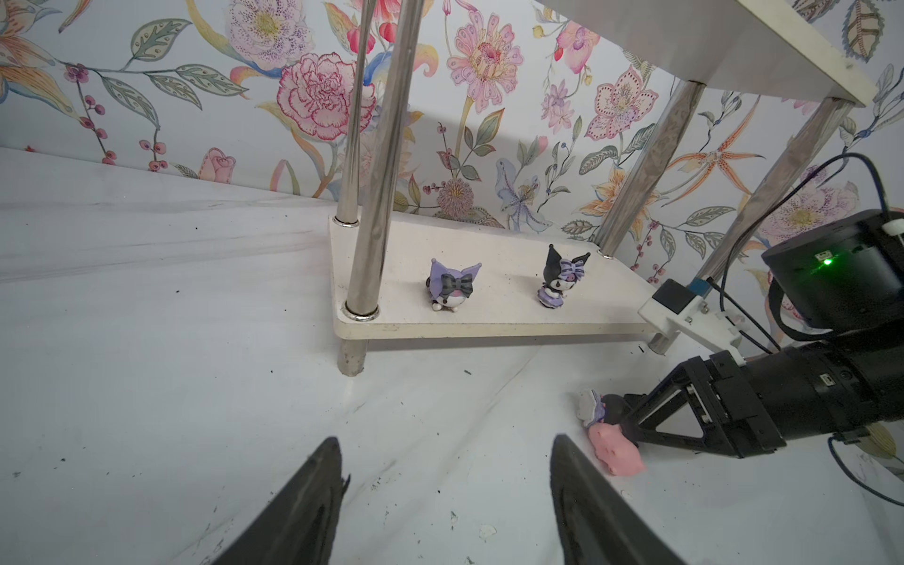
> If y coordinates were measured upward from the bottom edge of the photo, which of the purple figurine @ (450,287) or the pink pig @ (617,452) would have the smaller y?
The pink pig.
> Tap the purple figurine on its left side, camera view. Does the purple figurine end up farther or closer, relative to the pink pig?
Closer.
> Suppose the picture is reflected across a vertical line. Would the pink pig then sit to the right or left of the purple figurine?
Left.
